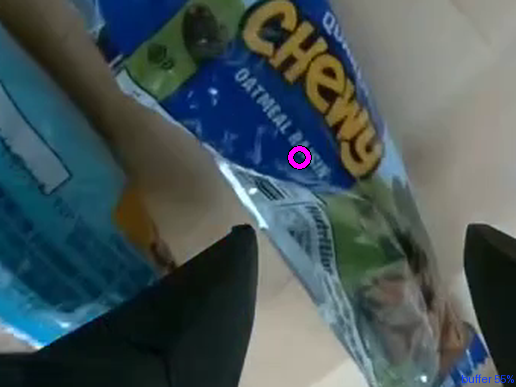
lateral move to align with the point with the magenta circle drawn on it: 0.015 metres left
